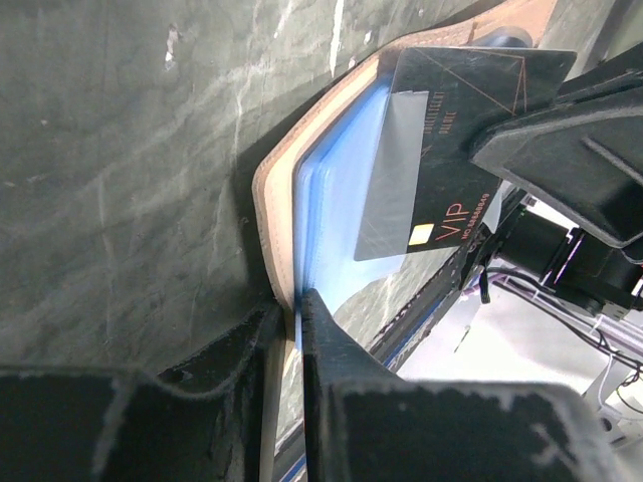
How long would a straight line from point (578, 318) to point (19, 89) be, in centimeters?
approx 88.2 cm
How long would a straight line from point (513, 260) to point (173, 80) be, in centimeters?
approx 47.4 cm
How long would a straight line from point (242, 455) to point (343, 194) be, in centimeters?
approx 7.9 cm
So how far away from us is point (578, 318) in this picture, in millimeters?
Maybe 772 mm.
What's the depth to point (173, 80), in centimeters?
Its depth is about 7.7 cm.
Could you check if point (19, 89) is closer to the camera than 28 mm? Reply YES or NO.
NO
